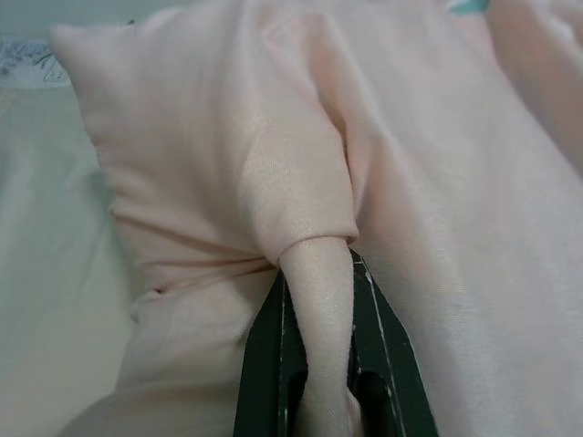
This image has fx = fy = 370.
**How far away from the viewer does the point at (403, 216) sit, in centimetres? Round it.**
10 centimetres.

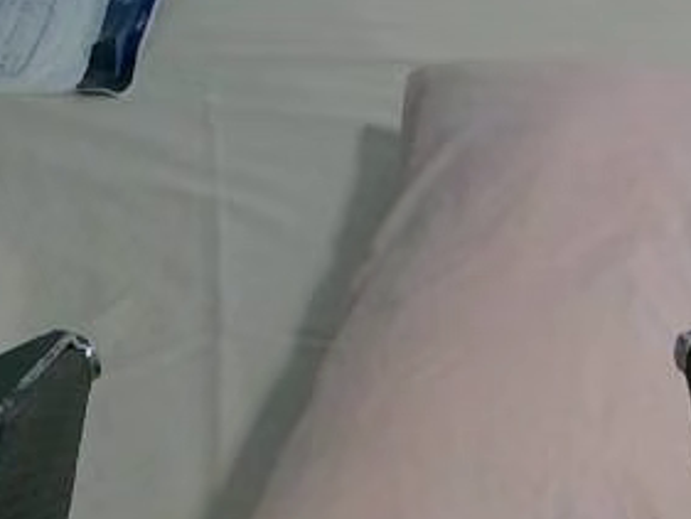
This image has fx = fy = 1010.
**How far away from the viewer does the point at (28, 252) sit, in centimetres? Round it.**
66 centimetres.

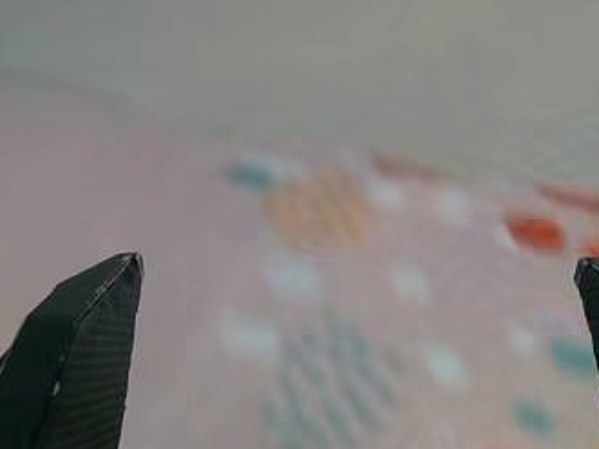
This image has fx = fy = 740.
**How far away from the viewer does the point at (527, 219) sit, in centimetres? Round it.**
38 centimetres.

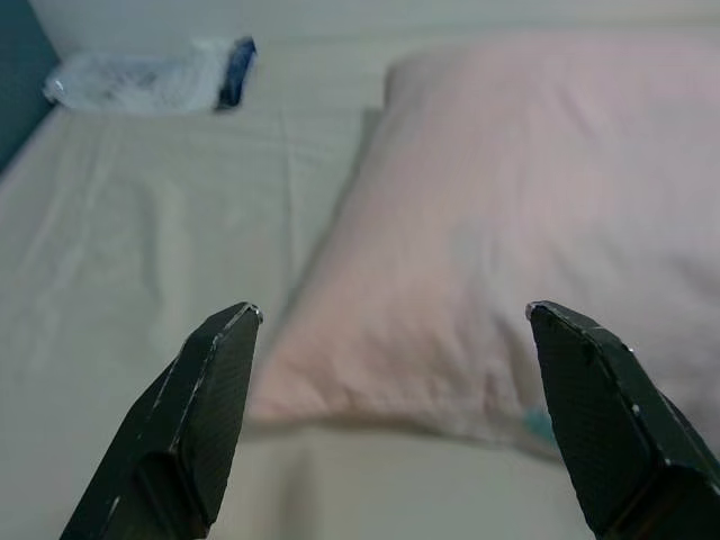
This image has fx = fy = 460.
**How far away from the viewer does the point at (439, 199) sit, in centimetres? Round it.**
27 centimetres.

